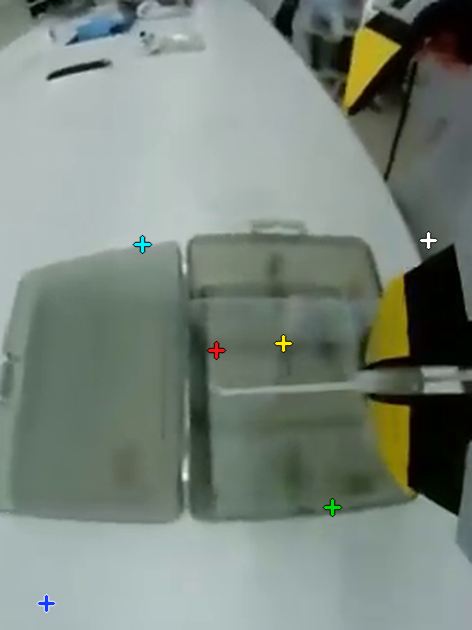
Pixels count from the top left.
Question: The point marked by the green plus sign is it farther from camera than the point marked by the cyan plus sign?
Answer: Nope.

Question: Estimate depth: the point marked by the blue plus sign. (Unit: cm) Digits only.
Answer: 14.3

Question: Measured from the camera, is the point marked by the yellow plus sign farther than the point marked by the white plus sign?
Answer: Nope.

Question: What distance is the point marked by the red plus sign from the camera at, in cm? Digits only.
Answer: 23.4

